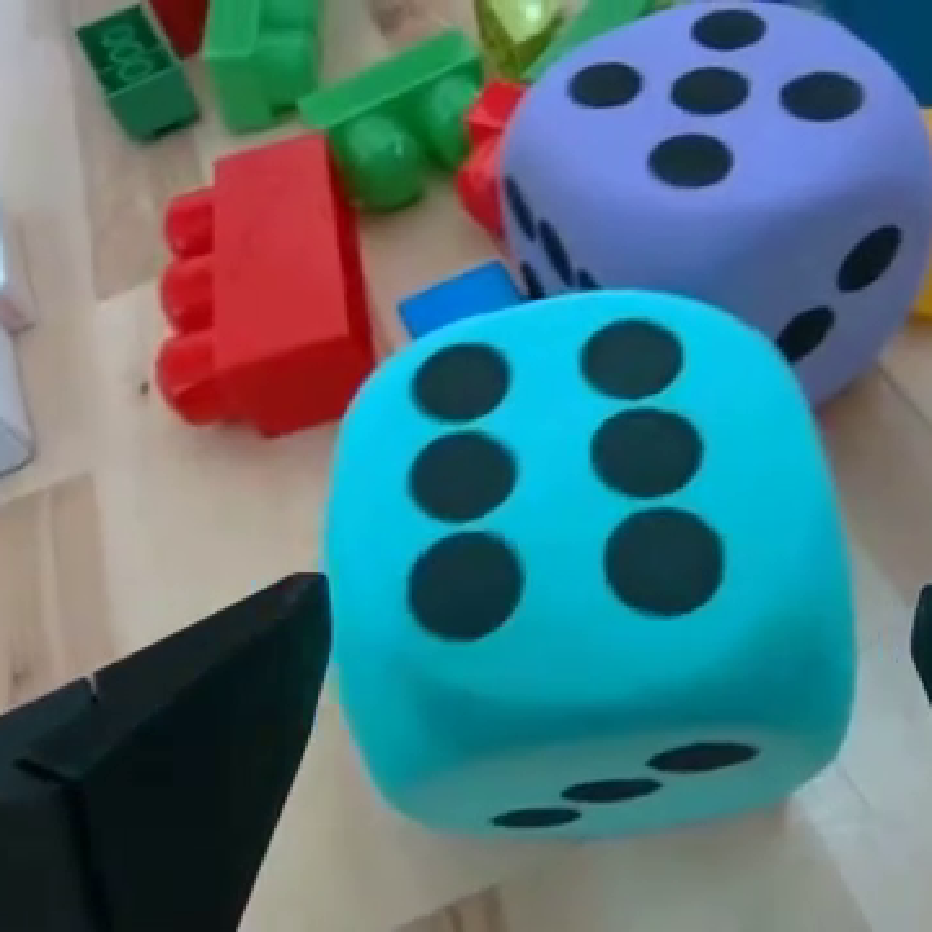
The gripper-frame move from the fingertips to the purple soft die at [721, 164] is 0.024 meters to the right, 0.054 meters up and 0.083 meters forward.
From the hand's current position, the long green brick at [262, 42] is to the left.
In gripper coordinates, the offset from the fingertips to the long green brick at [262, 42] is 0.119 meters to the left, 0.096 meters up and 0.258 meters forward.
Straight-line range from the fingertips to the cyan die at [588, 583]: 0.009 meters.
